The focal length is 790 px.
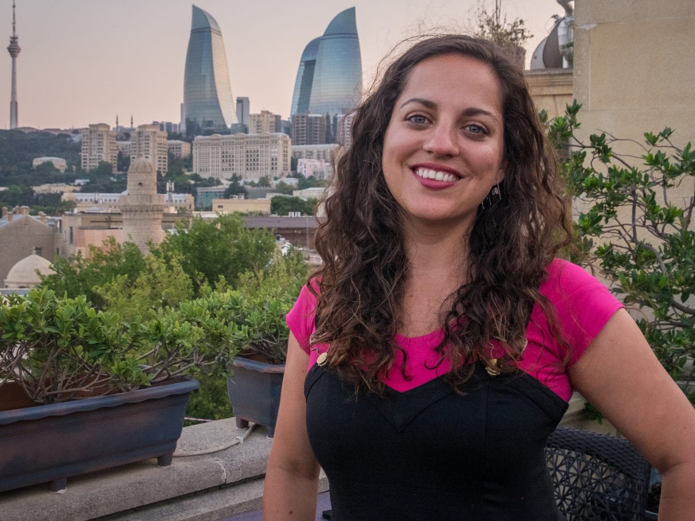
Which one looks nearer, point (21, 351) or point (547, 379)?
point (547, 379)

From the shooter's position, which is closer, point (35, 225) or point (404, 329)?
point (404, 329)

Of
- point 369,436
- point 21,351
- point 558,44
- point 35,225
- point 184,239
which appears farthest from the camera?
point 35,225

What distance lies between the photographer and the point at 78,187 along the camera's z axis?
65724 mm

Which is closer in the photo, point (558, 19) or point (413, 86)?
point (413, 86)

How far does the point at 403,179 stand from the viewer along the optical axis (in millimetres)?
1089

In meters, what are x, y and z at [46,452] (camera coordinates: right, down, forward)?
(-0.58, 0.37, 1.56)

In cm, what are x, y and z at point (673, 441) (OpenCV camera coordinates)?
(40, 22, 95)

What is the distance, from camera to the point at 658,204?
2420 millimetres

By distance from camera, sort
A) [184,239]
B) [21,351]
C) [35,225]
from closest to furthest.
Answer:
[21,351] < [184,239] < [35,225]

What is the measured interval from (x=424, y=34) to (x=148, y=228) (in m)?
58.5

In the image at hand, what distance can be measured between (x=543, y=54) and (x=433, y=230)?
317 centimetres

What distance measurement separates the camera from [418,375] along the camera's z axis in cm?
99

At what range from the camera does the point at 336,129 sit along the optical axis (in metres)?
1.38

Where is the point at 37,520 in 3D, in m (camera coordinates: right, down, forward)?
(-0.57, 0.48, 1.48)

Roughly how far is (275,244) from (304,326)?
1389 inches

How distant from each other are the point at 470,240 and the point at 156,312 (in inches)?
48.9

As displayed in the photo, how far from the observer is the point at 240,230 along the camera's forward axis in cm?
3507

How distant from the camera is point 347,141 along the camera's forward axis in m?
1.29

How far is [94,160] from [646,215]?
8170 centimetres

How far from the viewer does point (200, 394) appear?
88.3 ft

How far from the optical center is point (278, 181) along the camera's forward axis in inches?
2980

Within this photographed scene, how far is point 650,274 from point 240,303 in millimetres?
1147
